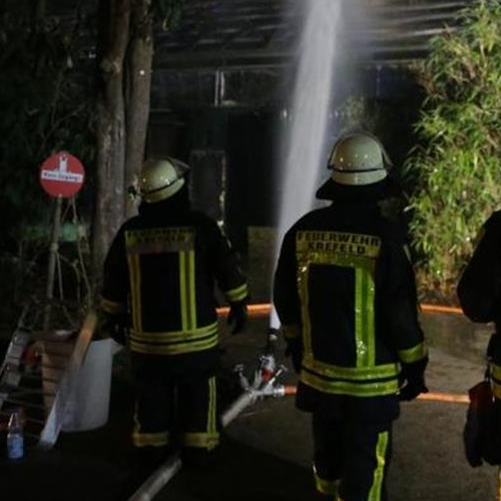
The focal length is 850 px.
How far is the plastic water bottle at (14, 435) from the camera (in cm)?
488.3
